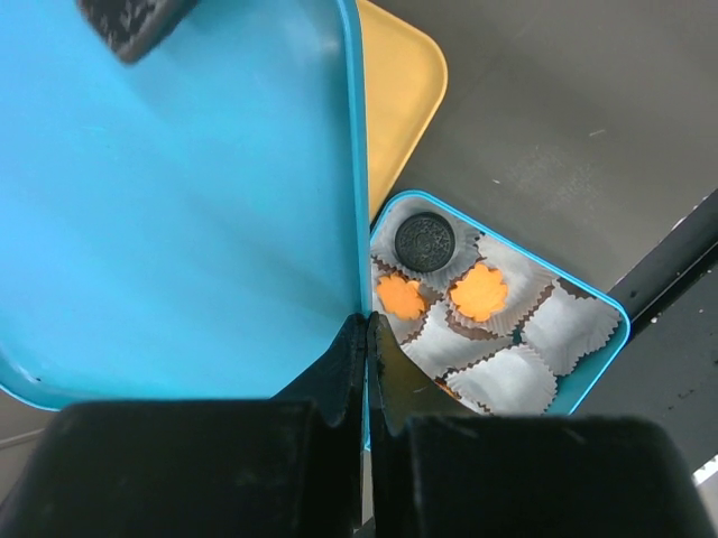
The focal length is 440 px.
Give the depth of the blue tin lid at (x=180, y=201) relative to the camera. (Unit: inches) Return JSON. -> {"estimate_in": 5}
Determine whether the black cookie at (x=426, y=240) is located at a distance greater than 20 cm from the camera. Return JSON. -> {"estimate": true}
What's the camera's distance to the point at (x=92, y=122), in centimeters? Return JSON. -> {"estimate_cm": 12}
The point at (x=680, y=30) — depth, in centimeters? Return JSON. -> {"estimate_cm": 30}
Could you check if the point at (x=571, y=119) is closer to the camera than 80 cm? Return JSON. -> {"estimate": true}
